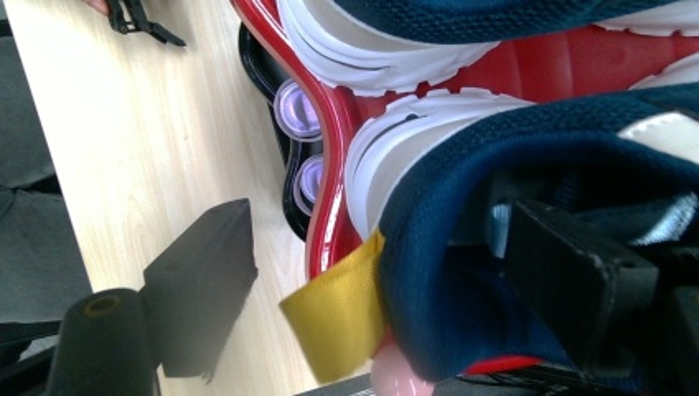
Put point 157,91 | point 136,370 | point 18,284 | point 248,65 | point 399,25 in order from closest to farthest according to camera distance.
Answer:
1. point 136,370
2. point 399,25
3. point 248,65
4. point 157,91
5. point 18,284

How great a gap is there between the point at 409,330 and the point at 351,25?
10.0 cm

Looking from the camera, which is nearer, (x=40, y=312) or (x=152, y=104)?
(x=152, y=104)

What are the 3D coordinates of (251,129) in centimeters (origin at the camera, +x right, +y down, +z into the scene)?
(-12.5, -8.7, 46.0)

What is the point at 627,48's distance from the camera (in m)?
0.136

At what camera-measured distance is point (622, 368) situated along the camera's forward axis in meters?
0.066

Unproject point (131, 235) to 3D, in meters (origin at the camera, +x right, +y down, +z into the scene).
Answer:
(-0.275, 0.047, 0.450)

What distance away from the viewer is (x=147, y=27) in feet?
1.290

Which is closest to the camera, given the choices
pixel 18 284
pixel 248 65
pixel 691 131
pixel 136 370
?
pixel 136 370

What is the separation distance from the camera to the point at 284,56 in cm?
16.6

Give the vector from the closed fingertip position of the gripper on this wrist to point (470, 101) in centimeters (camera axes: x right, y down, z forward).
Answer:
(4.1, -4.6, 3.5)

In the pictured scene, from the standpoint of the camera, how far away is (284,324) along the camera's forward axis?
20.12 inches

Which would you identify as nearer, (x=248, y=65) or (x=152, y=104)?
(x=248, y=65)

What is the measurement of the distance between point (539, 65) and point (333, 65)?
0.276 ft

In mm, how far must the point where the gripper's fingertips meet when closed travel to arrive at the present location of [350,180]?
47

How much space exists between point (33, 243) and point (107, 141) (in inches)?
8.59

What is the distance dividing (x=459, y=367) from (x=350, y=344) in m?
0.031

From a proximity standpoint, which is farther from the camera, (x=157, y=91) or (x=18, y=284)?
(x=18, y=284)

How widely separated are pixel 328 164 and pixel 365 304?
0.344 ft

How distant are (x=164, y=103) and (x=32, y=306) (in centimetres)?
36.4

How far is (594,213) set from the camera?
0.350 ft

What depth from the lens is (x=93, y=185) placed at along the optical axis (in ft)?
1.415

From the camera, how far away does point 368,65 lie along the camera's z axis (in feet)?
0.448

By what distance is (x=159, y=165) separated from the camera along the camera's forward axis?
1.455 feet

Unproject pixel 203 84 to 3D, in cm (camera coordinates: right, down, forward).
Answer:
(-17.9, -13.9, 44.0)

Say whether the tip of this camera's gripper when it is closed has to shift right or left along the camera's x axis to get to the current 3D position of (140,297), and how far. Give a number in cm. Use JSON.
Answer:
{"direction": "left", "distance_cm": 4.7}

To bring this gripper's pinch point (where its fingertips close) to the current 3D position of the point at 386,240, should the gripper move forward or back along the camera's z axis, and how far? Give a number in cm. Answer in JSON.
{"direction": "back", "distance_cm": 2.3}
